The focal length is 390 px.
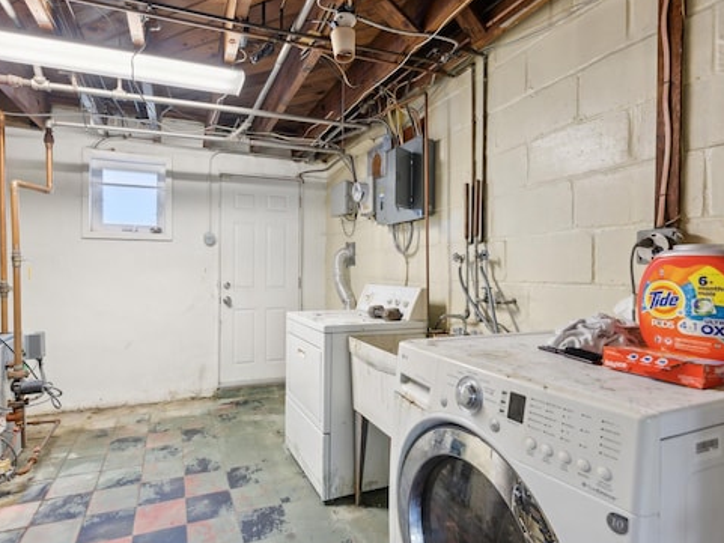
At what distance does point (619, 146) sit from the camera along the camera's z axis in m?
1.40

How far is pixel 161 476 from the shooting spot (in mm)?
2099

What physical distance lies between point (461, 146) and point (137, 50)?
1.73m

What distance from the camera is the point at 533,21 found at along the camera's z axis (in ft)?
5.63

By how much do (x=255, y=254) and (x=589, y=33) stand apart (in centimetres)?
292

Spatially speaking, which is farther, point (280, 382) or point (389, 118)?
point (280, 382)

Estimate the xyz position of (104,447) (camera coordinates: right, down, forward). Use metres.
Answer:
(-1.72, 1.17, 2.39)

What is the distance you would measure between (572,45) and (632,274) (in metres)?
0.90

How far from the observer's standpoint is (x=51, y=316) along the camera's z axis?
288 cm

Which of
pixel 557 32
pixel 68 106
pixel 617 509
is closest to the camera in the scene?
pixel 617 509

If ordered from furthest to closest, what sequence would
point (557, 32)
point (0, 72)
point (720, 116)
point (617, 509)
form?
point (0, 72) → point (557, 32) → point (720, 116) → point (617, 509)

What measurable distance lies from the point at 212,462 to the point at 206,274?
1.71m

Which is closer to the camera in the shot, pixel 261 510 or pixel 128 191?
pixel 261 510

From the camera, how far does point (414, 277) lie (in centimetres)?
253

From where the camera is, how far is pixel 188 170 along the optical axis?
11.0ft

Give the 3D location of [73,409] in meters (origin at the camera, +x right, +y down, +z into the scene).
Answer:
(-2.37, 1.13, 2.92)

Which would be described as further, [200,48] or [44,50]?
[200,48]

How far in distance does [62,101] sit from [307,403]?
3045 millimetres

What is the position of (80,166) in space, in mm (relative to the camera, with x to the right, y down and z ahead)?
(-2326, -865, 2969)

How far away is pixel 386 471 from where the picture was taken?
2.06 meters

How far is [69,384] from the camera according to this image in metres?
2.92

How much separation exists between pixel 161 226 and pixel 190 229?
9.4 inches

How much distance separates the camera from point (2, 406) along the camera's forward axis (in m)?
1.99
